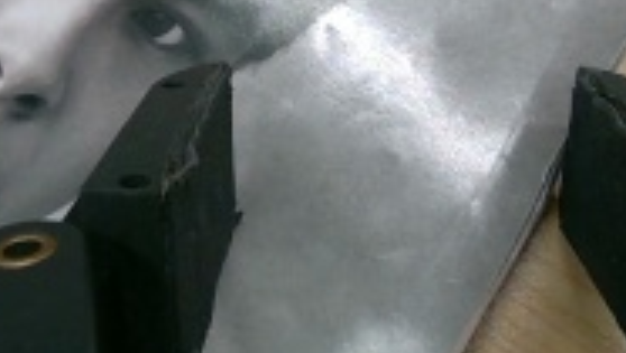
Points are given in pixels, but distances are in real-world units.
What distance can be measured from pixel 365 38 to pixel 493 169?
1.06 inches

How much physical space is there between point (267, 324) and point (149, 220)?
29 mm

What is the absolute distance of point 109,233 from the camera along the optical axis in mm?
68

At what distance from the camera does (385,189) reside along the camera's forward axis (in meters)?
0.10

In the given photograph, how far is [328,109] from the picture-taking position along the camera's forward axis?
10.1 centimetres

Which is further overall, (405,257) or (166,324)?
(405,257)

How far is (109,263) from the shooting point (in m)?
0.07

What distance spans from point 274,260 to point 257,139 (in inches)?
0.68

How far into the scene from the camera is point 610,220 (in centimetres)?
8.1

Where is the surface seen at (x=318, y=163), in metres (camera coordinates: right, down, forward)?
(0.001, -0.002, 0.098)

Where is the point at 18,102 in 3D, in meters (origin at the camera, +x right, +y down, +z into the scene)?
(-0.042, -0.011, 0.107)

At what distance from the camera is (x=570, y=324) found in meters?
0.10

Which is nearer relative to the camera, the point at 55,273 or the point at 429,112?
the point at 55,273

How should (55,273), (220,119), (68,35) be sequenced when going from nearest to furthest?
(55,273) → (220,119) → (68,35)

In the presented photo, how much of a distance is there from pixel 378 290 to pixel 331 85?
30mm

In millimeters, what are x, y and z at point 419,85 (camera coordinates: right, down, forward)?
(15, -13, 101)

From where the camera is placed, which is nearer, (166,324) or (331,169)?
(166,324)

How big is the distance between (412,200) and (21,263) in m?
0.05

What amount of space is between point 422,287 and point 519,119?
1.05 inches

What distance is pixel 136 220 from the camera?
0.07 metres

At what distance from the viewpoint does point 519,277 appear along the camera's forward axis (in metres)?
0.10

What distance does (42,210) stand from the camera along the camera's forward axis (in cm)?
10.0

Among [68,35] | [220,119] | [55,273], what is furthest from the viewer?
[68,35]
